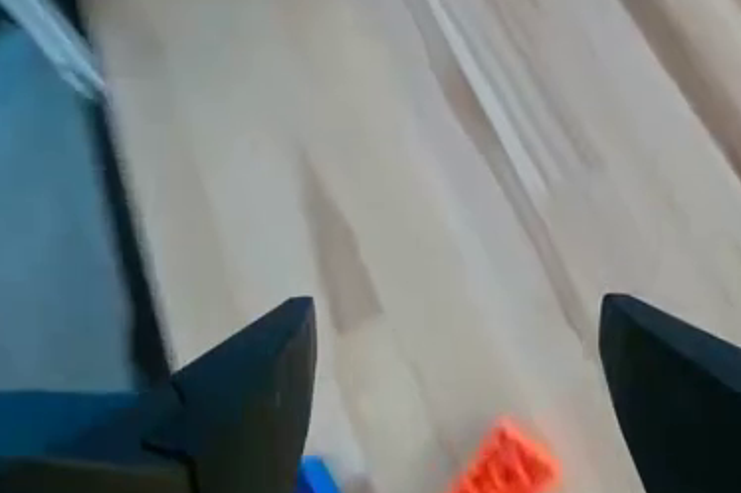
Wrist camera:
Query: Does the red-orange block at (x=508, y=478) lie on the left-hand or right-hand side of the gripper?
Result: right
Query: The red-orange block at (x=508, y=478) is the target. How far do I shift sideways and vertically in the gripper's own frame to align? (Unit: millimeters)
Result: right by 34 millimetres; down by 150 millimetres
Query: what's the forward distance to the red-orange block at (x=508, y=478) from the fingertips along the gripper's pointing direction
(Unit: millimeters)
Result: 123 millimetres
